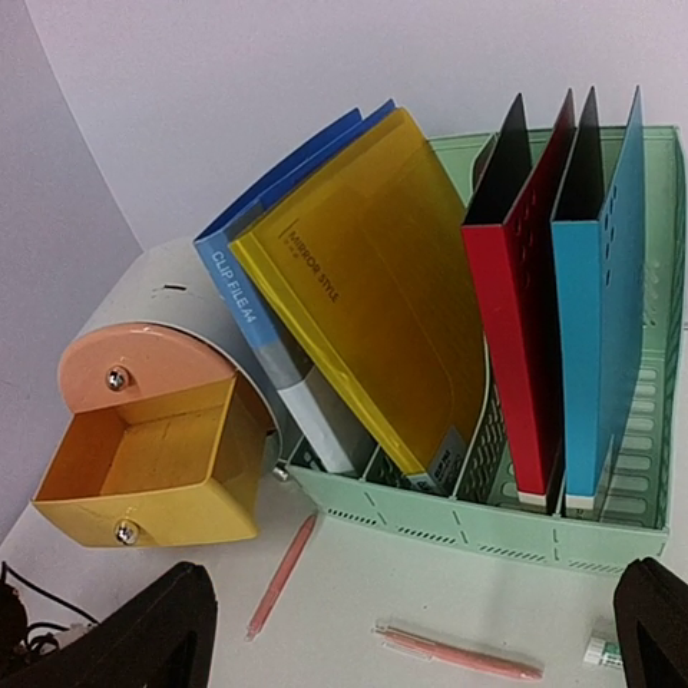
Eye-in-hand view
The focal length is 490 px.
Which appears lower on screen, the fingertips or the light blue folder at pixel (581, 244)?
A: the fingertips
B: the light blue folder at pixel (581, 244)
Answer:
A
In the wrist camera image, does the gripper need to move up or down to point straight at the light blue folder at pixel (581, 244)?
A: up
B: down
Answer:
A
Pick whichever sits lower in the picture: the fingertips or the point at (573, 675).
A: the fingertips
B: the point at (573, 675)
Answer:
B
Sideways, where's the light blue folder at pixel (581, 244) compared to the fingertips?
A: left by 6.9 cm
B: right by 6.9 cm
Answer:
B
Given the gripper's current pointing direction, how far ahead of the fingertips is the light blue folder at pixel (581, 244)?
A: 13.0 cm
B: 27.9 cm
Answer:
A
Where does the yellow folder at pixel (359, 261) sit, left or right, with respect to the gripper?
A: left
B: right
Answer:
A
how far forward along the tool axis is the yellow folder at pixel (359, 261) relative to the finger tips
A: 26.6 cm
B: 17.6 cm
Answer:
A
